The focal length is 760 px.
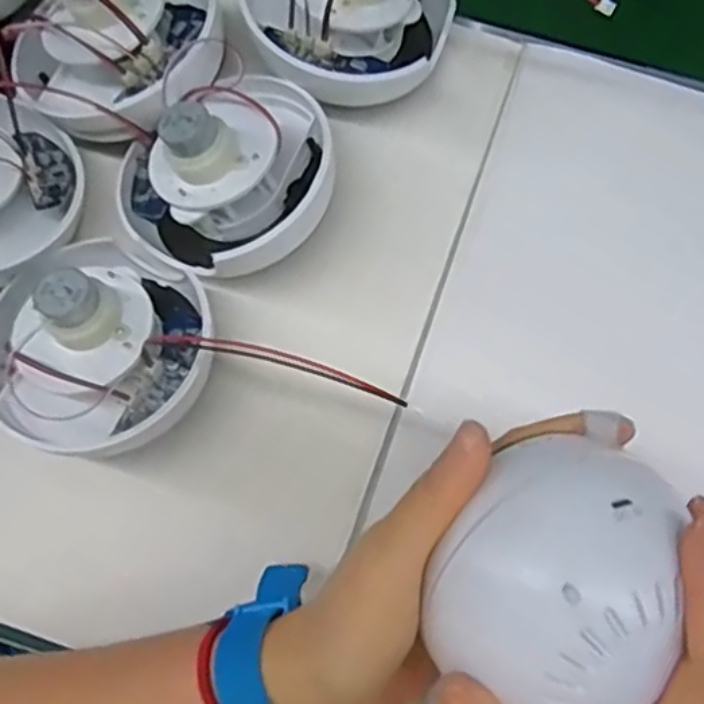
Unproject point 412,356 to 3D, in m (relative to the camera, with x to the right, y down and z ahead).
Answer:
(0.032, 0.002, 0.396)

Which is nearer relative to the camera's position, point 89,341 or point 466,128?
point 89,341

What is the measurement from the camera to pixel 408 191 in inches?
15.67

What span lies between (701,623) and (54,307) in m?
0.277

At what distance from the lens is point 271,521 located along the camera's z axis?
382 millimetres

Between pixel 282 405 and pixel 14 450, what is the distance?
0.129 metres

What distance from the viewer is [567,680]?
233 mm

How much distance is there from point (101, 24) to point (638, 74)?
0.927 feet

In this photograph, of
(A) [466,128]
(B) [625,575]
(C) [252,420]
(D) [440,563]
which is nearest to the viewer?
(B) [625,575]

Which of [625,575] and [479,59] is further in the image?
[479,59]

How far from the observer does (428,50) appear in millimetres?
420

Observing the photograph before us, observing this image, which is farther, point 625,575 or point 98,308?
point 98,308

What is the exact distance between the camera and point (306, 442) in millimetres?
378

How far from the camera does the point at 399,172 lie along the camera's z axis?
399mm

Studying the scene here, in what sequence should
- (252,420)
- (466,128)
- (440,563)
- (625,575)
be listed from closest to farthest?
(625,575)
(440,563)
(252,420)
(466,128)

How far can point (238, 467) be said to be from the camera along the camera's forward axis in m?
0.377

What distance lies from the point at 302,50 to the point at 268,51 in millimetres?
16

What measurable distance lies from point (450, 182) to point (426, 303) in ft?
0.219

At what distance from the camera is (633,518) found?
0.784 feet

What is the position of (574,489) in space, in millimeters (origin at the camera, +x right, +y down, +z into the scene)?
(74, 46, 247)

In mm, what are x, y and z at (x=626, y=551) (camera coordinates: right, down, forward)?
(87, 63, 234)

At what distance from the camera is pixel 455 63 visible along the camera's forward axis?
1.376 feet

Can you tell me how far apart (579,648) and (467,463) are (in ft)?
0.224
